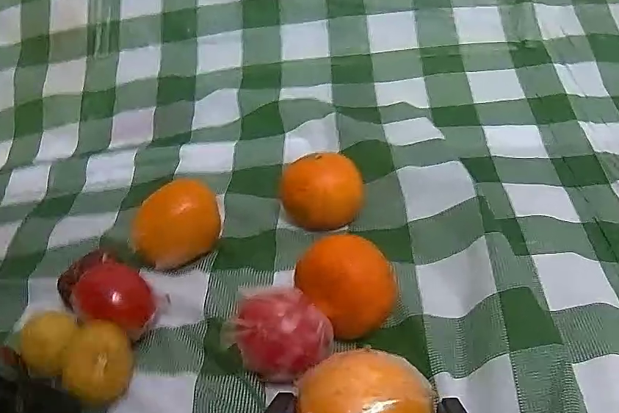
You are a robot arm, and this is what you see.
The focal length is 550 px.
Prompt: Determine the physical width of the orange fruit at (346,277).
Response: About 2.7 cm

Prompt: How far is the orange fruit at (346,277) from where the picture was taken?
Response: About 16.8 cm

